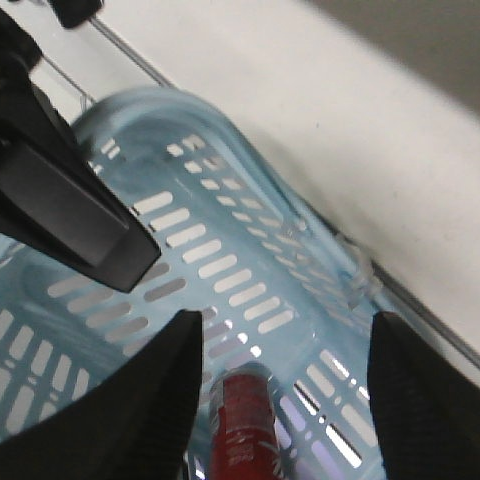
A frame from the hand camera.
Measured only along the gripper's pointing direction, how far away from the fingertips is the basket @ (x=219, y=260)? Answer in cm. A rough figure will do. Roughly 26 cm ahead of the tips.
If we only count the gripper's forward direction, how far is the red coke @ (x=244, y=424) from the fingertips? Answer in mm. Looks like 161 mm.
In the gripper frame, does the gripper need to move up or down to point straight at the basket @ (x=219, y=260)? Shift down.
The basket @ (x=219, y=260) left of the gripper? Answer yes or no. yes
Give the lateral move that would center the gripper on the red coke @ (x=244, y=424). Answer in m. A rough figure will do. It comes to 0.03 m left.
